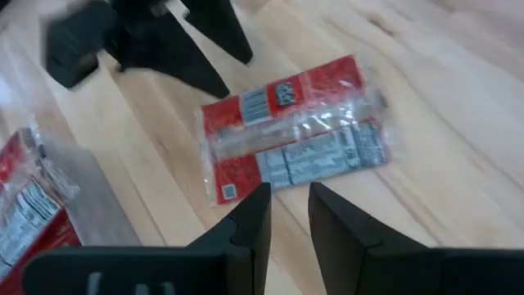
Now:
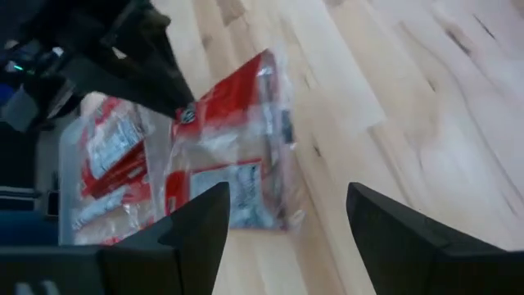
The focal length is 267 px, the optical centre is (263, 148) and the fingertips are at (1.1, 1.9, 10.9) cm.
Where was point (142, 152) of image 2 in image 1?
[65, 224]
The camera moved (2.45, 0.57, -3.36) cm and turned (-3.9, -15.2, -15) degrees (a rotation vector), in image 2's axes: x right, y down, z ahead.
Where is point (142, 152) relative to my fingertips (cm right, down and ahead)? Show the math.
Match in image 1: (65, 224)
Lens distortion: small
Corrected for the turn = (65, 224) rotated by (3.9, 15.2, 15) degrees = (151, 158)
Parallax in x = 151 - 142 = 9 px, too small to triangulate
Estimated depth ~ 32.1 cm
Right of the camera ~ -14.7 cm
Down from the camera ~ 0.5 cm
Offset = (right, down, depth) - fingertips = (-14.7, 0.5, 32.1) - (1.1, 1.9, 10.9) = (-15.8, -1.4, 21.2) cm
Would closing now pinch that exact spot? no
